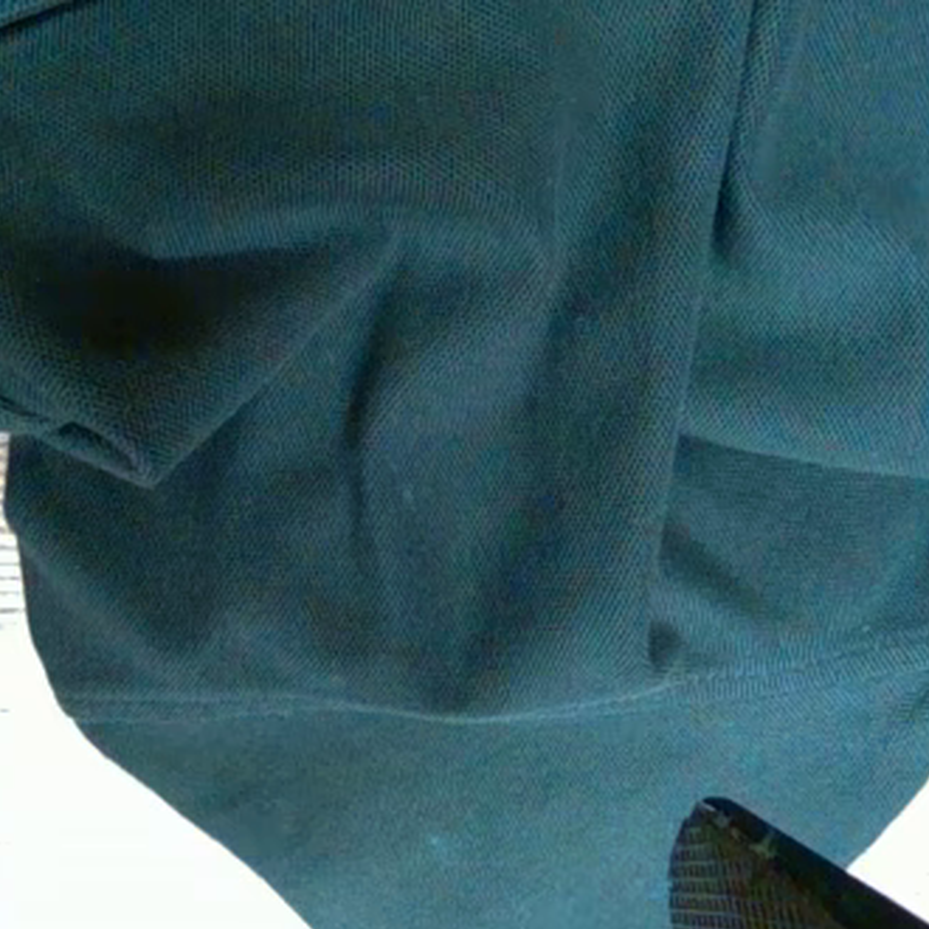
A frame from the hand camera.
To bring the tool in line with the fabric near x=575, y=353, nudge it right.
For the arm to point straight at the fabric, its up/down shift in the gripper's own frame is 3.0 centimeters up.
